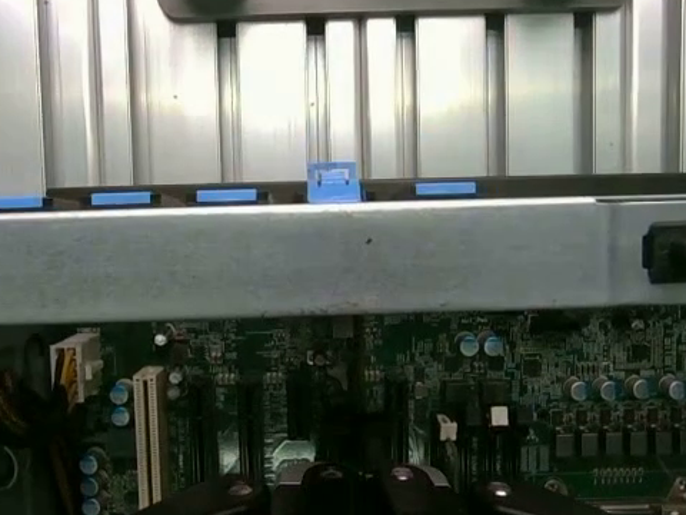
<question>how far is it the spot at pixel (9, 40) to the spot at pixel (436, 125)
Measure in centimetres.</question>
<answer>I'd say 19.2 cm.</answer>
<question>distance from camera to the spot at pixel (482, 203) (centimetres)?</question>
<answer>The depth is 8.5 cm.</answer>
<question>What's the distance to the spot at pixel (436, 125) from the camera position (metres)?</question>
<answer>Somewhere near 0.252 m.</answer>
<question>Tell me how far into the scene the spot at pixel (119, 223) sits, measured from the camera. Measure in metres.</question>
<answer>About 0.082 m.</answer>
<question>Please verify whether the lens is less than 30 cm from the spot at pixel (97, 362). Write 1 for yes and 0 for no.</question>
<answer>1</answer>
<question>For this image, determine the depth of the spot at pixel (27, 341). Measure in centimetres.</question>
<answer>About 21.0 cm from the camera.</answer>
